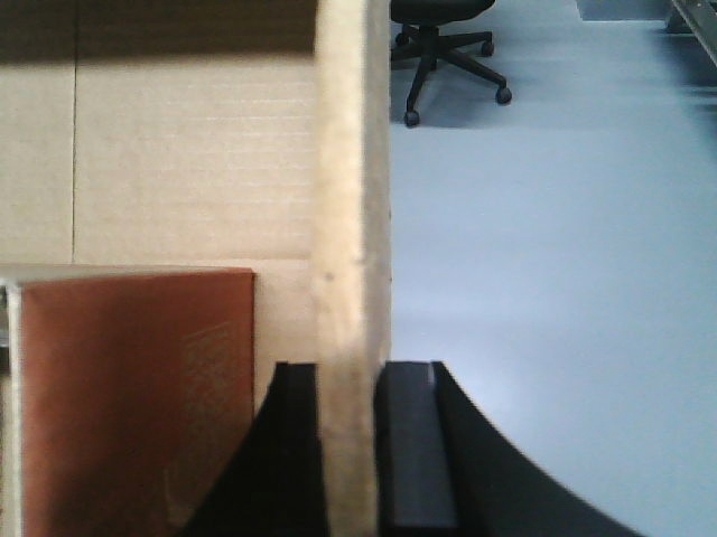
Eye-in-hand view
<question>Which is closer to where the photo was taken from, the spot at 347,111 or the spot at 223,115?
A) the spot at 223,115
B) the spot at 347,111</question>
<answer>B</answer>
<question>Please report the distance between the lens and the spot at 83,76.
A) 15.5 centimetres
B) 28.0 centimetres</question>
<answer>B</answer>
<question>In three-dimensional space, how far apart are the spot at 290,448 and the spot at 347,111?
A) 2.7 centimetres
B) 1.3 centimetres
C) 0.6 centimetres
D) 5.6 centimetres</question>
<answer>D</answer>
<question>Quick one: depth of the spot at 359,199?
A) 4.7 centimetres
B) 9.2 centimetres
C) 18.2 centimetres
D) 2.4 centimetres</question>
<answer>B</answer>
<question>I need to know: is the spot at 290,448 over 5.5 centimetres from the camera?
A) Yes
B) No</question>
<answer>A</answer>
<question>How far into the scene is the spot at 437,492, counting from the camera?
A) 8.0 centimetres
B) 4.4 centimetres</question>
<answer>A</answer>
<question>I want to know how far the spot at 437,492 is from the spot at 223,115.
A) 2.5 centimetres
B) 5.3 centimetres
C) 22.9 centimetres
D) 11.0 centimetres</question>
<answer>C</answer>
